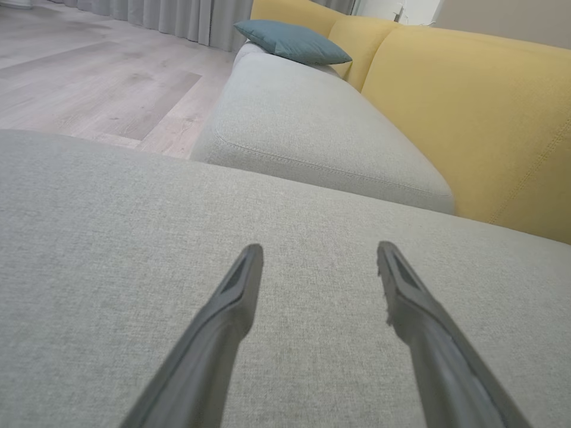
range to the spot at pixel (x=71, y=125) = 109.1 centimeters.
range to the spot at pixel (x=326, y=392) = 15.2 centimeters.
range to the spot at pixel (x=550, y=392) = 17.7 centimeters.
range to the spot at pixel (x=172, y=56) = 235.9 centimeters.
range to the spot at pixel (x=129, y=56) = 205.7 centimeters.
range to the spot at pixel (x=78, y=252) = 19.8 centimeters.
